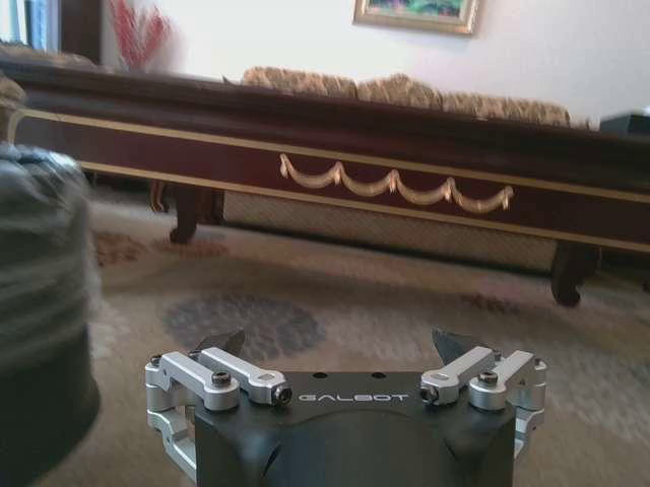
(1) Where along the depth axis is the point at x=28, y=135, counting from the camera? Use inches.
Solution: Roughly 33.5 in
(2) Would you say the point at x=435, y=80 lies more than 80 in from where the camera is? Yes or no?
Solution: Yes
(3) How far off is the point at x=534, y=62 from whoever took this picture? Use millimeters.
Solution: Roughly 2576 mm
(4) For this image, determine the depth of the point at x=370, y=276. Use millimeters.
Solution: Roughly 1511 mm
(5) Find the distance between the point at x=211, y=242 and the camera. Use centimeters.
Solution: Roughly 168.3 cm
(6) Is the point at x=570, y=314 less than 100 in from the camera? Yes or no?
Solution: Yes
